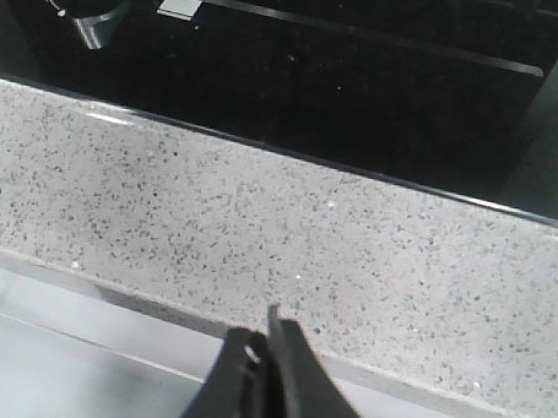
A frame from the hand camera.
Pixel x=42, y=41 or pixel x=134, y=291, which one's closer?
pixel x=134, y=291

Say the depth of pixel x=471, y=65. [centimeters] No need to be exact.
30

Give me the depth of pixel x=87, y=254. [centimeters] No need to be exact.
27

Compute the depth of pixel x=164, y=175 in camera coordinates. [centimeters] No need to be exact.
29

Is pixel x=87, y=32 nearer than 60 centimetres to the camera or not? Yes or no?
yes

